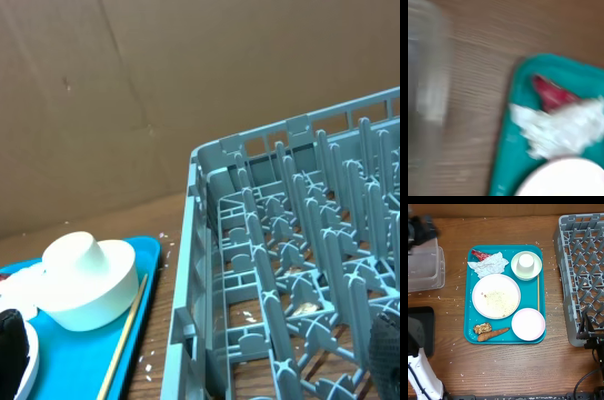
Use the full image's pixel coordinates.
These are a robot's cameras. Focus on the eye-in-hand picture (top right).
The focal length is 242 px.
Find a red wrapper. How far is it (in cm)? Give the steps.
Pixel: (550, 92)
Endpoints: (544, 111), (558, 85)
Apparent size = √((558 − 544)² + (111 − 85)²) = 30 px
Physical size ≈ 4.0 cm
Depth = focal length × physical size ÷ apparent size = 242 × 4.0 ÷ 30 = 32.3 cm
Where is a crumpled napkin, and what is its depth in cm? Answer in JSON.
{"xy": [564, 126], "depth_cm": 33.3}
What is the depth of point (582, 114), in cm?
33.8
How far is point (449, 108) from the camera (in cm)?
31.1
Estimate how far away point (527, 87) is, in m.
0.344
